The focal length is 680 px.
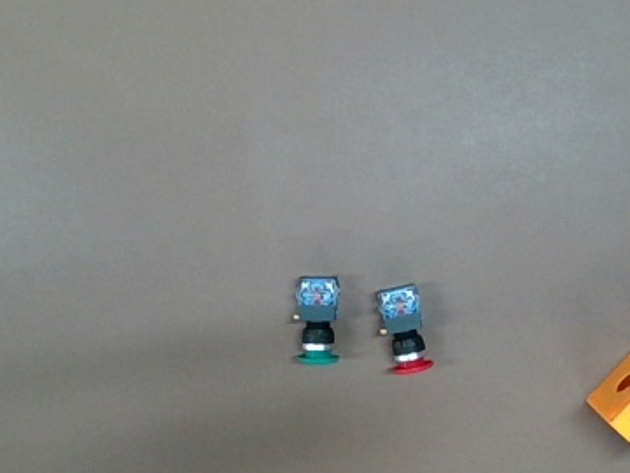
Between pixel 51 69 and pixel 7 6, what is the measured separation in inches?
2.57

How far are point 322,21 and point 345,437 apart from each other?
0.38m

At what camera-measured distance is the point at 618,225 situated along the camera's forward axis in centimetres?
58.8

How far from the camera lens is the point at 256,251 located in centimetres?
62.8

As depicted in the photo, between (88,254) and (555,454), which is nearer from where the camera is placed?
(555,454)

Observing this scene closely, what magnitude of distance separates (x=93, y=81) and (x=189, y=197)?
13.2cm

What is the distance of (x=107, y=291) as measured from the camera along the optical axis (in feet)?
2.12

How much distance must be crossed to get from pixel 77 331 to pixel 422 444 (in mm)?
342

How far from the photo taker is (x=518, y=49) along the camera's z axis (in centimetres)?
59.1

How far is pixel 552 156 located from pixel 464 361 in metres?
0.20

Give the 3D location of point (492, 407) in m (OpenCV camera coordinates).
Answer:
(0.166, 0.159, 0.609)

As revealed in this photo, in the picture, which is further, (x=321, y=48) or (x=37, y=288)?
(x=37, y=288)

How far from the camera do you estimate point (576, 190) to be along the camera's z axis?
1.940 feet

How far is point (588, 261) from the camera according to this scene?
59.3cm

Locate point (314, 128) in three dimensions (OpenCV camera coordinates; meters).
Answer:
(0.000, -0.094, 0.616)

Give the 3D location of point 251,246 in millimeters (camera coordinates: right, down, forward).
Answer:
(-57, 10, 628)

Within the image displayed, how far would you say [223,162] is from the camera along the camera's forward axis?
627 mm

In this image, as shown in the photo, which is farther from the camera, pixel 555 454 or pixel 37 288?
pixel 37 288

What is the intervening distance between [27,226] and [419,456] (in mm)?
424

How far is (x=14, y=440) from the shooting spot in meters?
0.66

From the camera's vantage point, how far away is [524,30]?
590 millimetres
